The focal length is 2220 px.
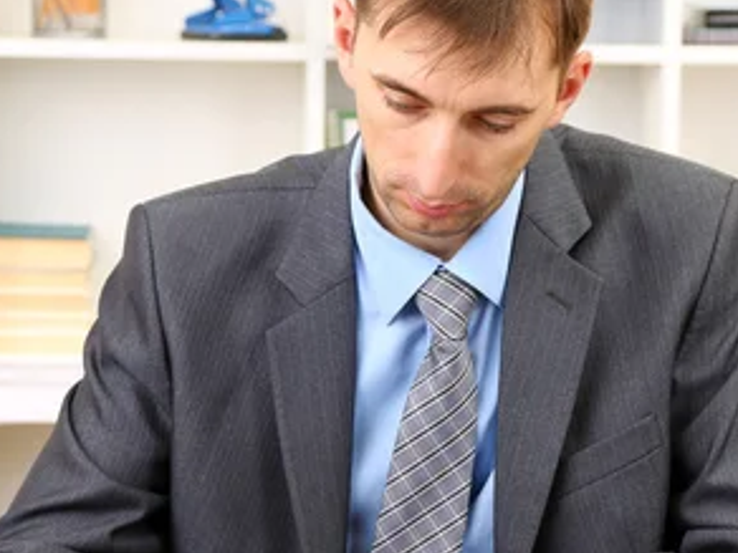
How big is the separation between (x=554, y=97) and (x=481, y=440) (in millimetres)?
304

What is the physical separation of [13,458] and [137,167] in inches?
18.8

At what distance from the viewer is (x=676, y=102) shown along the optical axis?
3.09 metres

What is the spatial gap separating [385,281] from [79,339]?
124 centimetres

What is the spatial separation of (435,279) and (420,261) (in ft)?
0.07

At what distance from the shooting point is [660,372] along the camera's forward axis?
1.89 m

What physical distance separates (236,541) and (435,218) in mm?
332

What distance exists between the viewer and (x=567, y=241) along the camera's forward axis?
1920 millimetres

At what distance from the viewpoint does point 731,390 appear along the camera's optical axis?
1879 mm

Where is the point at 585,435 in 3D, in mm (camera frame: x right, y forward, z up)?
(184, 1885, -136)

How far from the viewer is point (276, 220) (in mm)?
1951

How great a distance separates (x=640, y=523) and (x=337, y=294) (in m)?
0.32

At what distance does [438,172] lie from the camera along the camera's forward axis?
1730 millimetres

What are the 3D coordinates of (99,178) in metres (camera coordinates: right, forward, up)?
(-0.40, 3.30, 0.15)

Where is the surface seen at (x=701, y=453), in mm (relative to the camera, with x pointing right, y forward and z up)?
(283, 1881, -151)

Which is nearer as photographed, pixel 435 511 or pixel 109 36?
pixel 435 511

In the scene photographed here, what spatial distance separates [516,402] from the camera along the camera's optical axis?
1857 millimetres

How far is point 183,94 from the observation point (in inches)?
130

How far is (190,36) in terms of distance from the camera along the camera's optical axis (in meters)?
3.12

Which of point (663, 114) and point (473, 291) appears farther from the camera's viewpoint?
point (663, 114)
